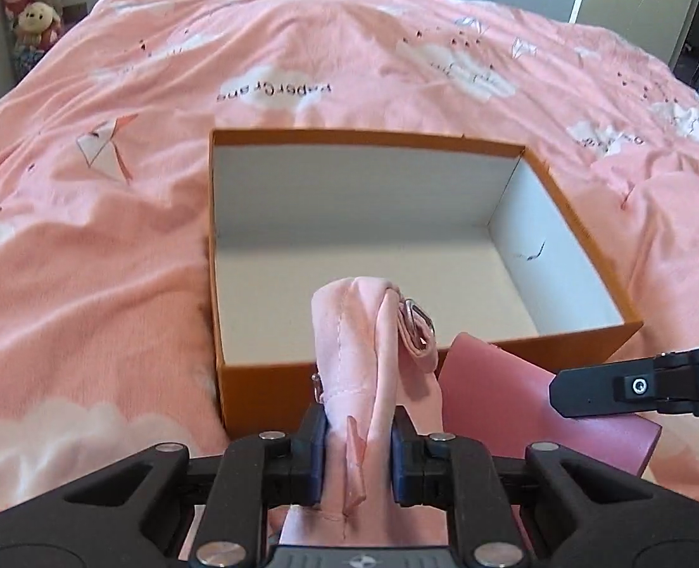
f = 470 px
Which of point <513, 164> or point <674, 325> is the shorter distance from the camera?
Point <674, 325>.
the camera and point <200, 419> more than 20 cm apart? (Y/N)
Y.
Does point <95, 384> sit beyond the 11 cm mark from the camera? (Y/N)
Y.
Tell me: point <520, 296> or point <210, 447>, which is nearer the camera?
Point <210, 447>.
